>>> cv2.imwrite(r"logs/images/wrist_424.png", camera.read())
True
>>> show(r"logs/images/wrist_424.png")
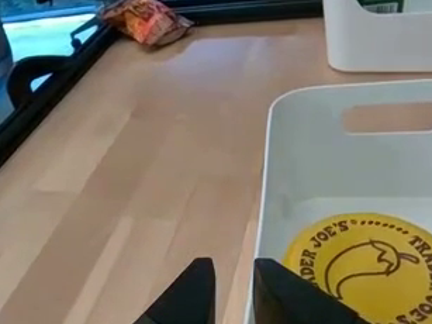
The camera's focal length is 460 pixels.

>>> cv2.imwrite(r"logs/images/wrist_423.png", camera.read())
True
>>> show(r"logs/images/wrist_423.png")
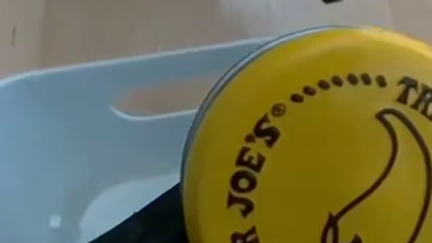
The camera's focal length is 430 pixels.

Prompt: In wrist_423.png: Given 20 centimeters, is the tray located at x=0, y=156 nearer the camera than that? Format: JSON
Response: {"answer": true}

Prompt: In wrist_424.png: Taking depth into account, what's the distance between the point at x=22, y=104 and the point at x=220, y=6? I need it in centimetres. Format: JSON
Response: {"answer_cm": 28.9}

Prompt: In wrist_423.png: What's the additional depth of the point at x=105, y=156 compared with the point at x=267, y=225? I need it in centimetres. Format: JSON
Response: {"answer_cm": 10.3}

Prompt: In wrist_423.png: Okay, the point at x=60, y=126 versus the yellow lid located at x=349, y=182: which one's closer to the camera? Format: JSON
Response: {"answer": "yellow lid located at x=349, y=182"}

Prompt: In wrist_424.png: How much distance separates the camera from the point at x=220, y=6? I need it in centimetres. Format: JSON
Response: {"answer_cm": 61.6}

